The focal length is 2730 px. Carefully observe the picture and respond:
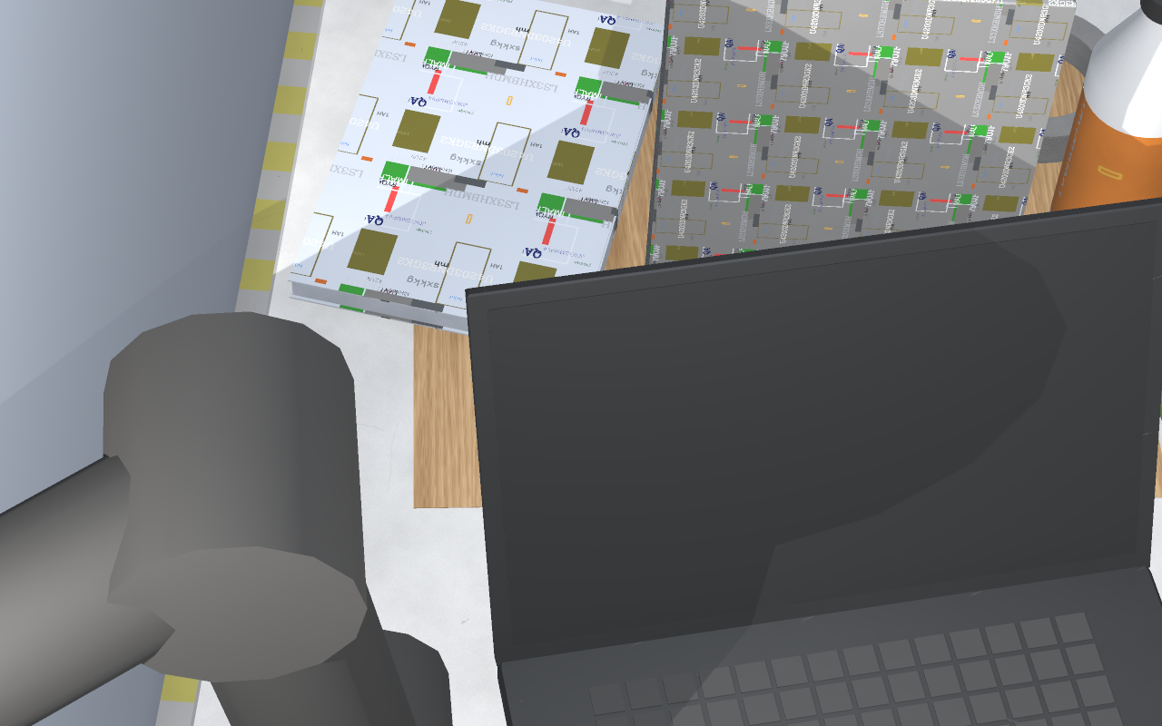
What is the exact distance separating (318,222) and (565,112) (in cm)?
16.5

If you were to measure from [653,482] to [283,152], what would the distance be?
4.836 ft

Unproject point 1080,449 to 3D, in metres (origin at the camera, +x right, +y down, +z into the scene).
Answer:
(0.256, 0.044, 1.397)

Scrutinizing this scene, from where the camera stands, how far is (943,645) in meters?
1.409

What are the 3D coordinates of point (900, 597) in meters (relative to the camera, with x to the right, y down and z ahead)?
(0.166, 0.122, 1.423)

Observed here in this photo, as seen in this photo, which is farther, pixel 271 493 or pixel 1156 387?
pixel 1156 387

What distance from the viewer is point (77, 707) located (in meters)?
2.026

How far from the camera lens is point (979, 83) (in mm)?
1342

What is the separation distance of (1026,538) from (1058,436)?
2.42 inches

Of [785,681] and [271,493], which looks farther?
[785,681]

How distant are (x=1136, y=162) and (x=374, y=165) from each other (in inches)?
17.02

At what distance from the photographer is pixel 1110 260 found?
134.4 centimetres

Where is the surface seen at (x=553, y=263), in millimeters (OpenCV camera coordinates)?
(-16, -56, 1543)

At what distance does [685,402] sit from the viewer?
1.339 metres

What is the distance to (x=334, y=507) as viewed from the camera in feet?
3.159

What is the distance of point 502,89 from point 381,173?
9.6 cm

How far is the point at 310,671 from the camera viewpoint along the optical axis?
103.5 centimetres

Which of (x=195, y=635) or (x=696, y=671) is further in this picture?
(x=696, y=671)

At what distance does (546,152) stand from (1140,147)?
1.124 feet

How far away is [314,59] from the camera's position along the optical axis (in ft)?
5.421

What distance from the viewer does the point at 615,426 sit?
1338 millimetres
